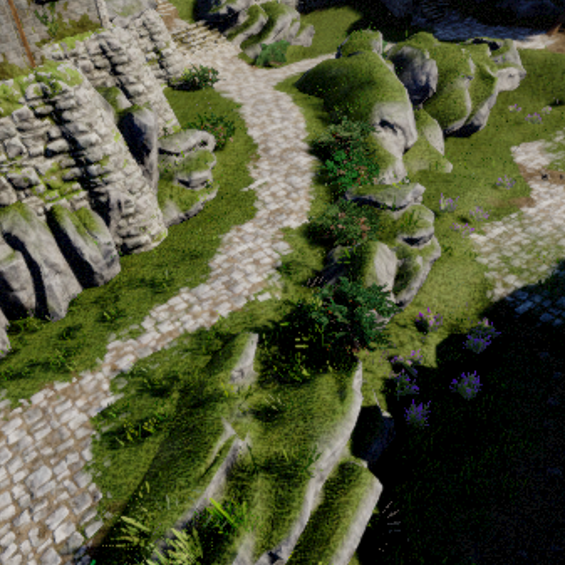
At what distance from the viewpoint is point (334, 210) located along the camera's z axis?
16283 mm

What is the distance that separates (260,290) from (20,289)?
241 inches

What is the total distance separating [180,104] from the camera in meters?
24.4

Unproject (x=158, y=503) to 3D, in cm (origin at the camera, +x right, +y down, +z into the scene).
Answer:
(-205, 367, 843)

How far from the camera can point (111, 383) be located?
11643 mm

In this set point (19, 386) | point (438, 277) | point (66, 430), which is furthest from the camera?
point (438, 277)

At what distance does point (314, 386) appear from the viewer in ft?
35.9

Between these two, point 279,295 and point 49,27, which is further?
point 49,27

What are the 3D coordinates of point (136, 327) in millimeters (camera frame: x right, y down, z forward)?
(-3673, 1178, 13171)

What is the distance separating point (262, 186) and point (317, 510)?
11.4 metres

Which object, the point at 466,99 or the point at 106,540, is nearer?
the point at 106,540

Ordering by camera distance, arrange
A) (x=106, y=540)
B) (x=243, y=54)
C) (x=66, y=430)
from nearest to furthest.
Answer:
1. (x=106, y=540)
2. (x=66, y=430)
3. (x=243, y=54)

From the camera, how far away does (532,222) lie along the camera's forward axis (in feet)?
63.1

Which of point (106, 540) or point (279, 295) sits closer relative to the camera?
point (106, 540)

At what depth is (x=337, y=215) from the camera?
1609cm

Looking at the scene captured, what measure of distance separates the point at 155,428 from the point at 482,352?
9.12 meters

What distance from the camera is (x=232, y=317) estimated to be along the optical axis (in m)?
13.2

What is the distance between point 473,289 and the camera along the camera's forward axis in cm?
1645

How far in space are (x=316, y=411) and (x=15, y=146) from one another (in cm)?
1016

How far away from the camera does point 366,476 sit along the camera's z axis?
10.2 meters

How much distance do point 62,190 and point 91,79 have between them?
4.76m

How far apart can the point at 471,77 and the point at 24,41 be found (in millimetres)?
19628

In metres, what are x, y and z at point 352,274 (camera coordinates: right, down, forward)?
(1.78, -0.15, 14.08)
